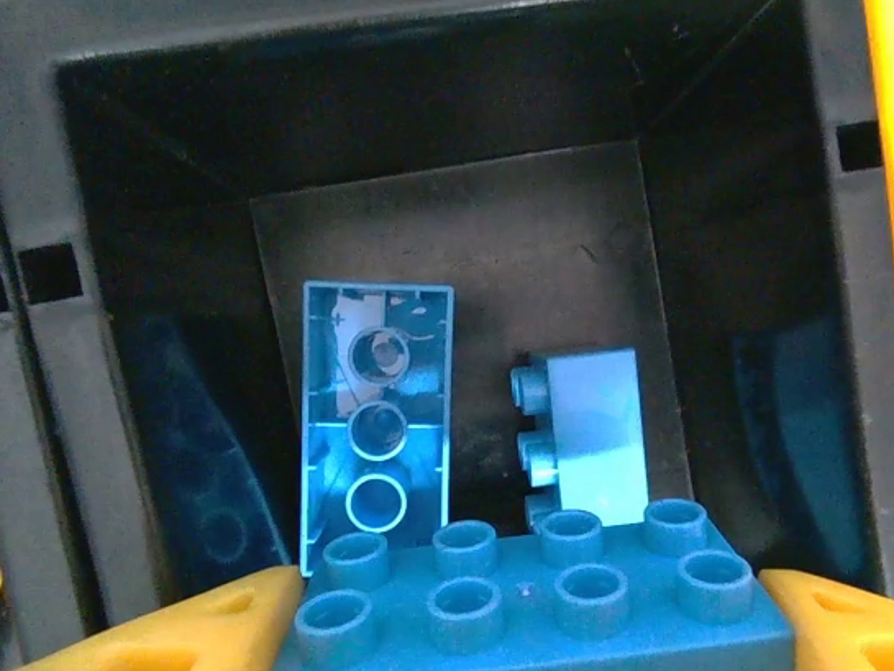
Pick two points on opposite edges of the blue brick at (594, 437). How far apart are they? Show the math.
Real size ~ 2.7 cm
Edge pixels: (518, 444), (642, 433)
Size in the image = sqrt((642 - 518)**2 + (444 - 433)**2) = 124 px
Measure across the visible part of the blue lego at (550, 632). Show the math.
Real size ~ 5.5 cm
Edge pixels: (291, 632), (791, 632)
Size in the image = 791 - 291 = 500 px
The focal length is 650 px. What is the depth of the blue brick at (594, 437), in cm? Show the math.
Depth = focal length * real size / size in the image = 650 * 2.7 / 124 = 14.2 cm
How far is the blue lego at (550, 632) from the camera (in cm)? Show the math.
Depth = focal length * real size / size in the image = 650 * 5.5 / 500 = 7.2 cm
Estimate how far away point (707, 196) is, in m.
0.132
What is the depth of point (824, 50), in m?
0.092
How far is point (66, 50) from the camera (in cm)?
7.9
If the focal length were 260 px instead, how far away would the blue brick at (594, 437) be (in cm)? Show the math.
Depth = focal length * real size / size in the image = 260 * 2.7 / 124 = 5.7 cm
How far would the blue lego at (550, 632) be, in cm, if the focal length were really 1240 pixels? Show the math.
Depth = focal length * real size / size in the image = 1240 * 5.5 / 500 = 13.6 cm
